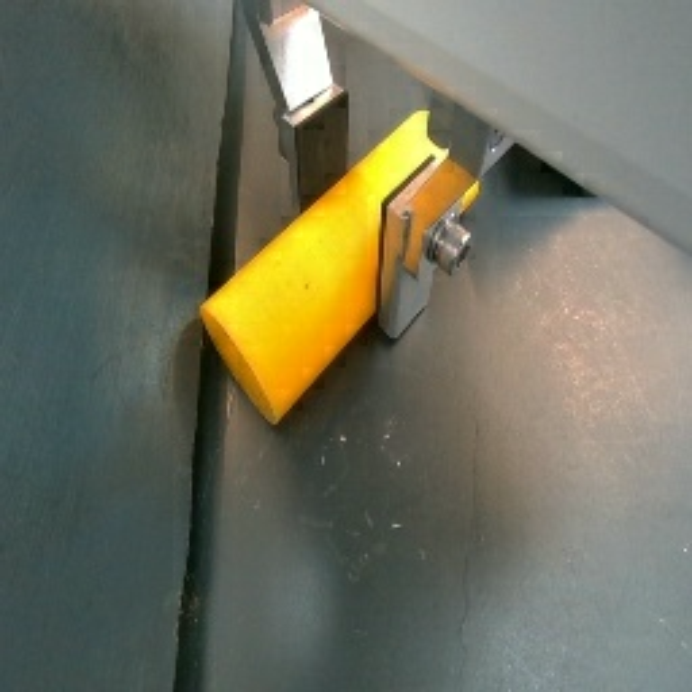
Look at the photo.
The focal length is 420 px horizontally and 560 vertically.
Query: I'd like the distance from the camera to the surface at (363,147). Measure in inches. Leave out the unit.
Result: 7.2
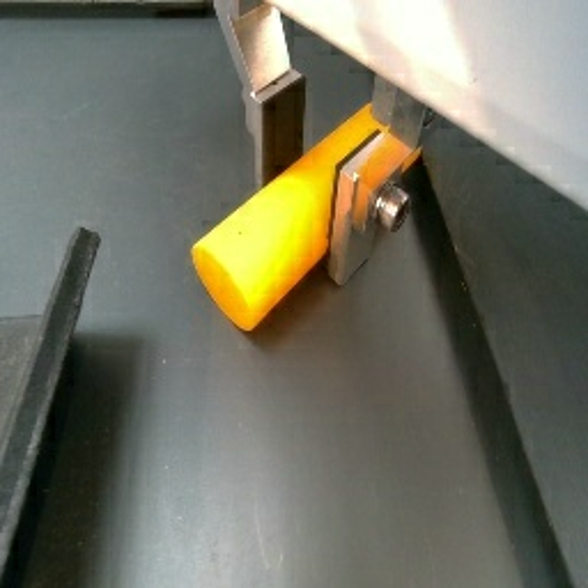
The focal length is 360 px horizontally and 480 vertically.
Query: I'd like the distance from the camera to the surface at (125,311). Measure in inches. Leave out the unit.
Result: 5.3
